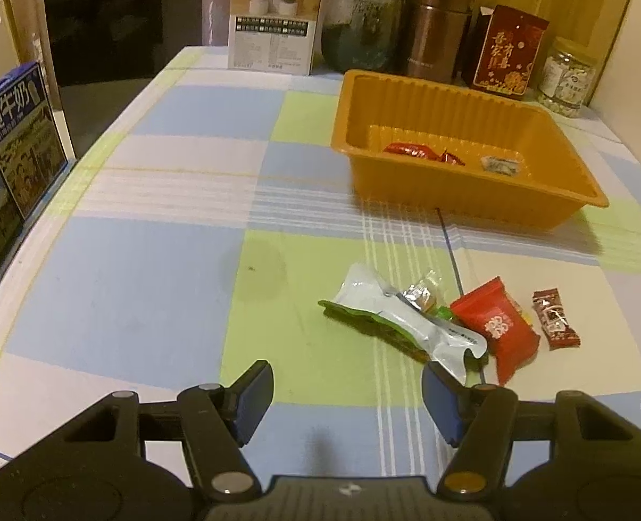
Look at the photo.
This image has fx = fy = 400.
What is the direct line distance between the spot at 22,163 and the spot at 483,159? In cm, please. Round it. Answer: 85 centimetres
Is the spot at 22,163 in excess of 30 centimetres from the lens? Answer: Yes
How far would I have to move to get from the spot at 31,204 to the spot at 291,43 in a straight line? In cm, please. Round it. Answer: 64 centimetres
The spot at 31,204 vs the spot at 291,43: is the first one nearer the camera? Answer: No
